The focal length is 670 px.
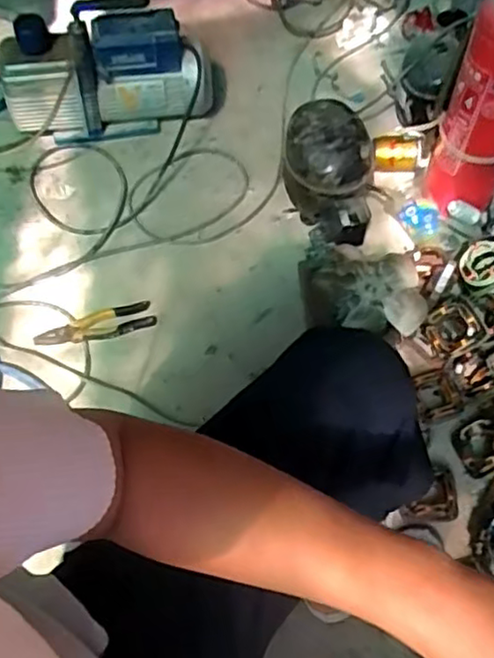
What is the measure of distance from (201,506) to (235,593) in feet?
0.70

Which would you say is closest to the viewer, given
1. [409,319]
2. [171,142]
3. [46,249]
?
[409,319]

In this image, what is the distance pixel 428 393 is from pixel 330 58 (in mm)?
826

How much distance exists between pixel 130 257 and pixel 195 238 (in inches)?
4.82

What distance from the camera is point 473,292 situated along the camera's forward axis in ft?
3.50

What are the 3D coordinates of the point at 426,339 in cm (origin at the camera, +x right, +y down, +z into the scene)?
(28.6, 1.8, 107.8)

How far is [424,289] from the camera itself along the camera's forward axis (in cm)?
108.1

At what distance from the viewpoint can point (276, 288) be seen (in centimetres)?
117.2

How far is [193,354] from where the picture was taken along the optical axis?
3.695 ft

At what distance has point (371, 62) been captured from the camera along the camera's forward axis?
1.50 meters

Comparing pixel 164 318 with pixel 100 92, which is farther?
pixel 100 92

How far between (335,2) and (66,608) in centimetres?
147.9

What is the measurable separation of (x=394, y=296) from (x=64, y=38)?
0.72 meters

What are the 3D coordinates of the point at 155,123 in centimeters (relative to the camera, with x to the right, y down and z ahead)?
(-17.9, -39.6, 134.1)

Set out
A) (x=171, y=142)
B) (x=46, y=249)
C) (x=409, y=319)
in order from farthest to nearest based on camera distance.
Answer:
(x=171, y=142)
(x=46, y=249)
(x=409, y=319)

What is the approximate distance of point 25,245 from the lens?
120.3 centimetres

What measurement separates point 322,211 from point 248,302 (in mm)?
213

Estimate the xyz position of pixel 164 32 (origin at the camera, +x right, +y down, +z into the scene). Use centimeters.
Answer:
(-14.3, -50.5, 120.1)

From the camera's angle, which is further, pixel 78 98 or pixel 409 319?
pixel 78 98

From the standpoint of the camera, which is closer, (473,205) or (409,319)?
(409,319)

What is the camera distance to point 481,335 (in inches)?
40.49

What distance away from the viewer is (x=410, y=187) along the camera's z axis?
1310mm

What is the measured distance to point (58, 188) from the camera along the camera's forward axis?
1271 millimetres
